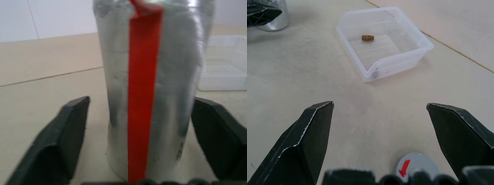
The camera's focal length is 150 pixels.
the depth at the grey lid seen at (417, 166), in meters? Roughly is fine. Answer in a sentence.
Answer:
The distance between the lens and the grey lid seen at (417, 166) is 0.17 metres.
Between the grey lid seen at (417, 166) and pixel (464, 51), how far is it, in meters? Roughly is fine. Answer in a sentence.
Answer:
The actual distance between pixel (464, 51) and the grey lid seen at (417, 166) is close to 0.27 metres.
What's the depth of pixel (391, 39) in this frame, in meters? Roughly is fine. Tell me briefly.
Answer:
The depth of pixel (391, 39) is 0.29 metres.
